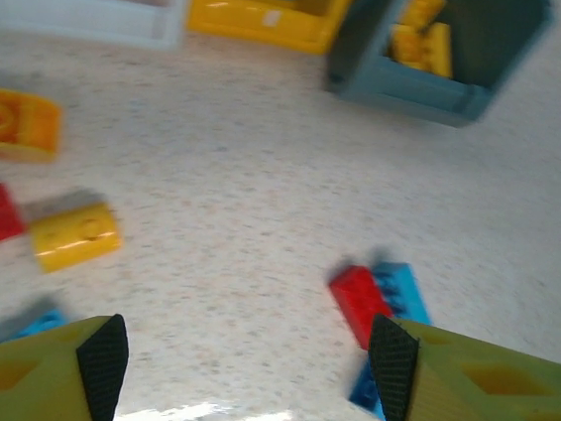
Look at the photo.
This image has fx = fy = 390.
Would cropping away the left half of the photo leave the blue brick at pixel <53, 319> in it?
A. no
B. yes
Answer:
A
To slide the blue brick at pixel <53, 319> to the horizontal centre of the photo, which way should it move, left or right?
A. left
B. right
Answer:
B
